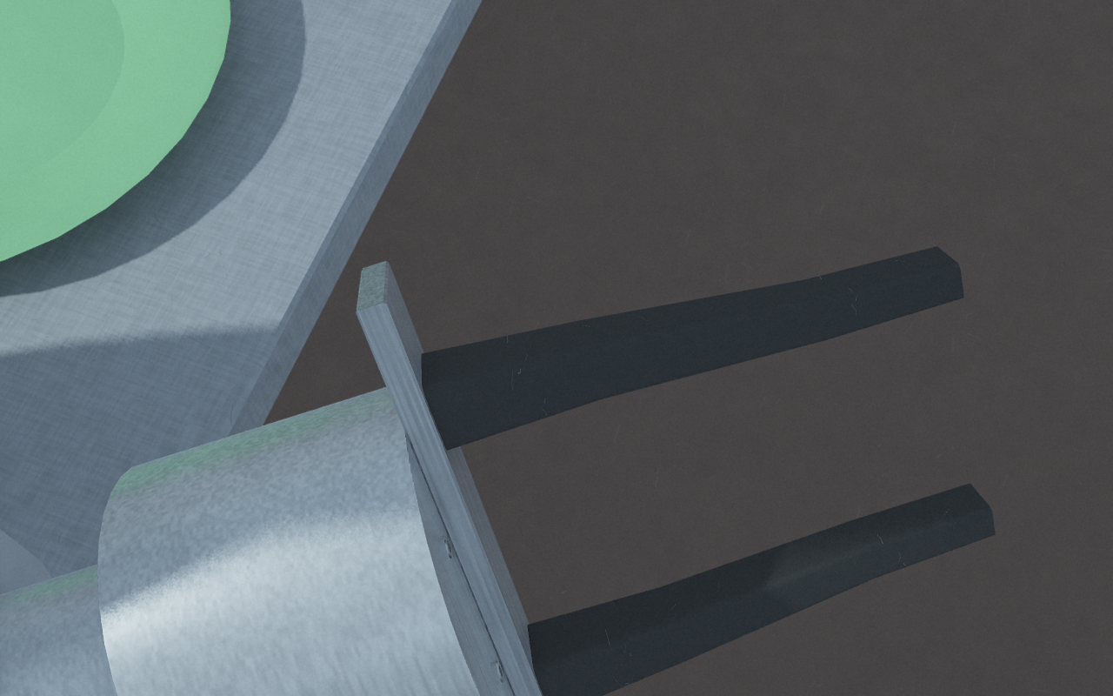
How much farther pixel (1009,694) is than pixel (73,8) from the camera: 0.774 meters.
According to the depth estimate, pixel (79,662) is 0.225 meters from the camera.
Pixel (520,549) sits 1.332 meters from the camera.
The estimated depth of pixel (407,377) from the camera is 0.212 meters.
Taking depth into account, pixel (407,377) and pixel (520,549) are 1.145 meters apart.
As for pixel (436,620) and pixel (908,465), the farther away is pixel (908,465).
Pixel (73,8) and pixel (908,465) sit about 1.150 meters from each other.
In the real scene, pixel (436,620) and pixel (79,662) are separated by 0.079 meters, point to point.
